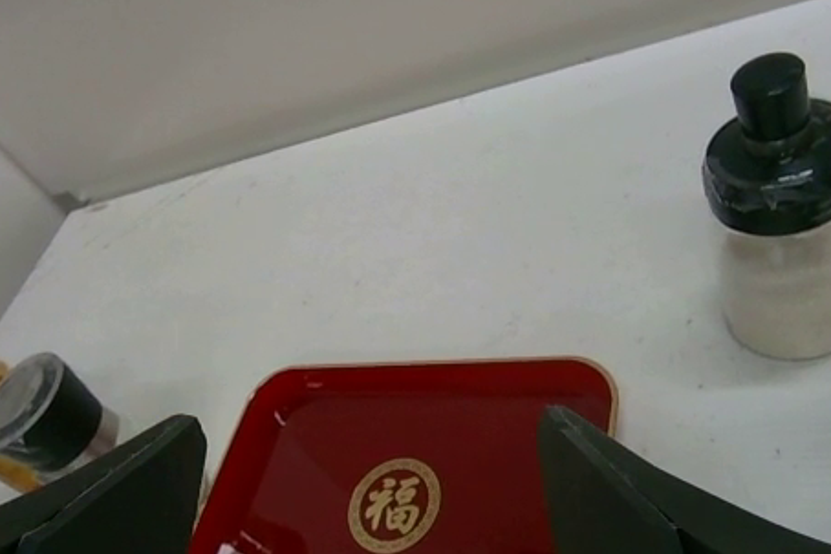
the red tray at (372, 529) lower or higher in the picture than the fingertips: Lower.
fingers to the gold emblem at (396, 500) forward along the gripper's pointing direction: 103 millimetres.
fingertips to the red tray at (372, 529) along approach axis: 88 millimetres.
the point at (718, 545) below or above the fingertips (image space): Below.
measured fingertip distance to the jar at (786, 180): 209 millimetres.
